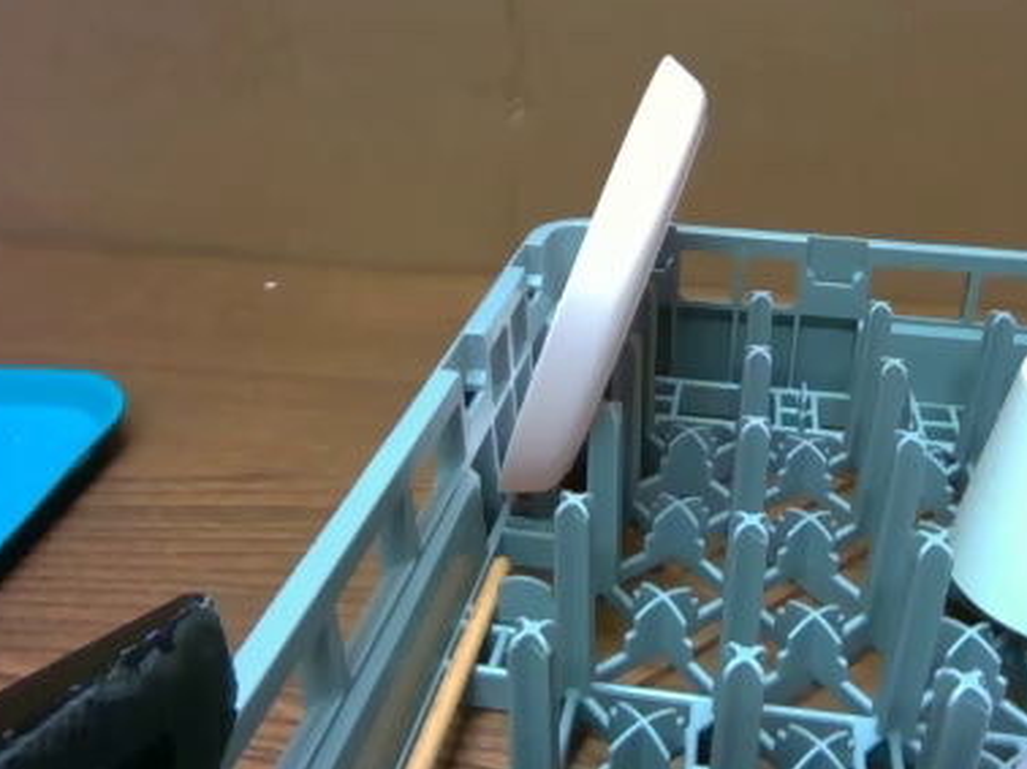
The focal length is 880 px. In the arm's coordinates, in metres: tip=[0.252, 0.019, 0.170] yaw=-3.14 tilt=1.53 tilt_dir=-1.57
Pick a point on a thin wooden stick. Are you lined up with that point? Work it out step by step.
Thin wooden stick: pixel (452, 680)
Going straight down, the gripper lands: below the picture
Gap right in the picture ≈ -0.059 m
Gap up in the picture ≈ 0.132 m
Picture right, in the arm's axes = (cos(yaw), sin(yaw)) = (cos(-3.14), sin(-3.14)) = (-1.000, -0.002)
Picture up, in the arm's axes = (-sin(yaw), cos(yaw)) = (0.002, -1.000)
Move = gap right * picture right + gap up * picture up = -0.059 * (-1.000, -0.002) + 0.132 * (0.002, -1.000) = (0.059, -0.132) m
New position = tip + move = (0.252, 0.019) + (0.059, -0.132) = (0.311, -0.113) m
Distance to move = sqrt(0.059^2 + (-0.132)^2) = 0.145 m
Lined up (within 0.02 m)? 0.145 >= 0.02, so no
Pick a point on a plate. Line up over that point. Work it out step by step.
Plate: pixel (599, 270)
Going straight down, the gripper lands: below the picture
Gap right in the picture ≈ -0.016 m
Gap up in the picture ≈ 0.179 m
Picture right, in the arm's axes = (cos(yaw), sin(yaw)) = (cos(-3.14), sin(-3.14)) = (-1.000, -0.002)
Picture up, in the arm's axes = (-sin(yaw), cos(yaw)) = (0.002, -1.000)
Move = gap right * picture right + gap up * picture up = -0.016 * (-1.000, -0.002) + 0.179 * (0.002, -1.000) = (0.016, -0.179) m
New position = tip + move = (0.252, 0.019) + (0.016, -0.179) = (0.268, -0.160) m
Distance to move = sqrt(0.016^2 + (-0.179)^2) = 0.180 m
Lined up before the move (within 0.02 m)? 0.180 >= 0.02, so no
